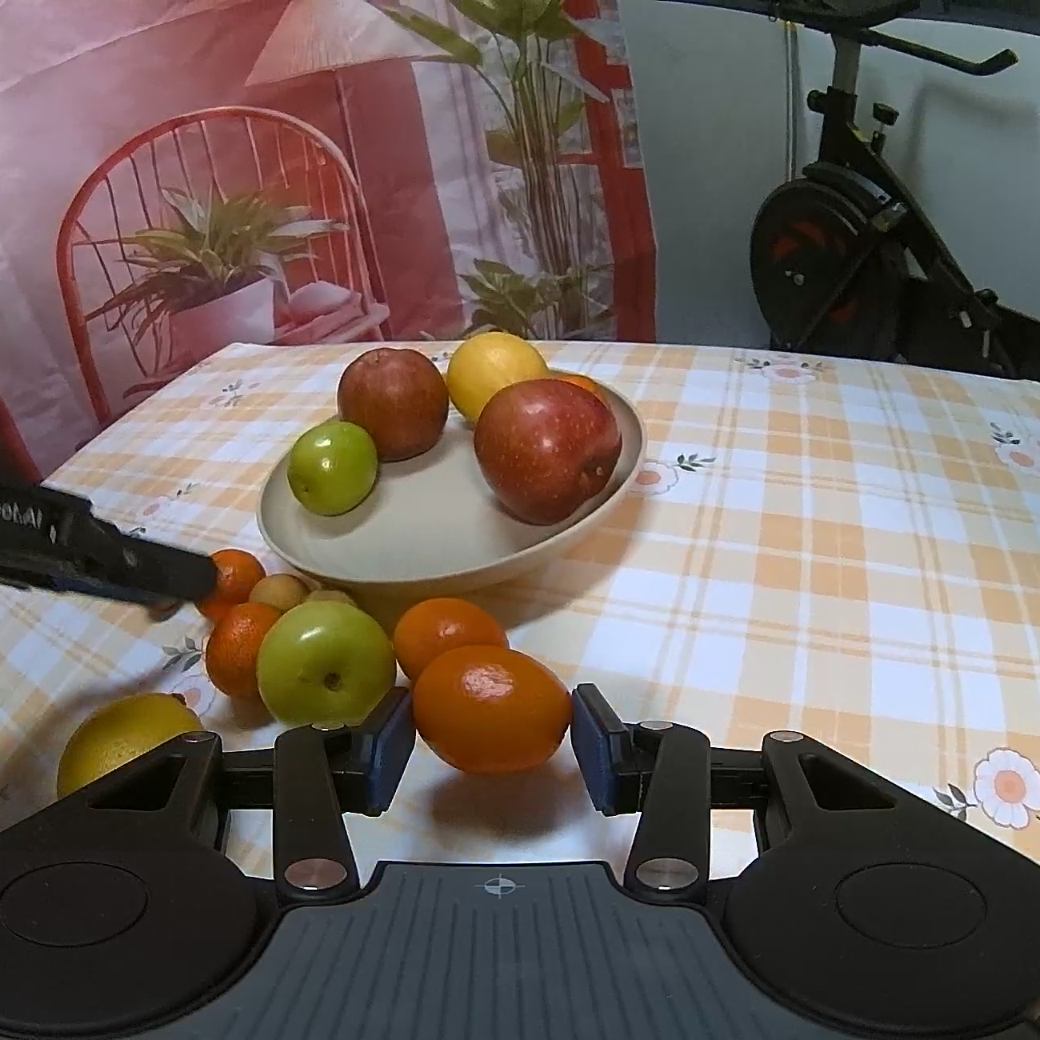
Input: If a torch held at the camera lights two identical objects, which ends up lit more strongly, the mandarin at 490,709 or the red apple at 549,442?
Output: the mandarin
Input: If fog creeps into the image from the top edge, which of the mandarin at 490,709 or the red apple at 549,442 is swallowed first?
Output: the red apple
Input: Would the red apple at 549,442 lead if the mandarin at 490,709 and the red apple at 549,442 got reeled in toward the camera together?
Output: no
Input: If a banner gradually covered the image from the top down, which of the green apple at 335,457 or the mandarin at 490,709 would be hidden first?
Output: the green apple
